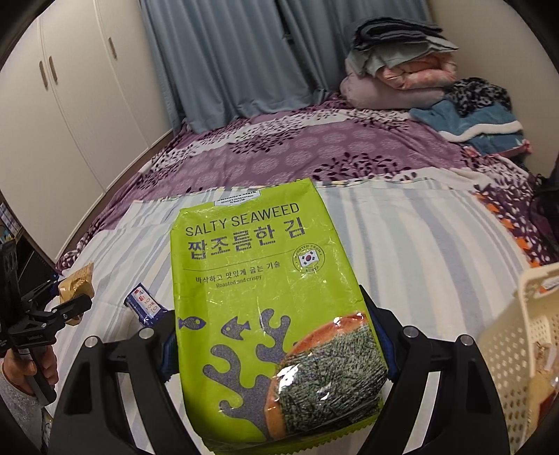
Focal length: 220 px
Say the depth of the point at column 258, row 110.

121.7 centimeters

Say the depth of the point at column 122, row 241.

51.0 centimeters

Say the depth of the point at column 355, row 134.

75.3 centimeters

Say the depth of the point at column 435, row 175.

47.3 centimeters

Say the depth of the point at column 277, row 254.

10.0 centimeters

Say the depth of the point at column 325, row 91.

108.3 centimeters

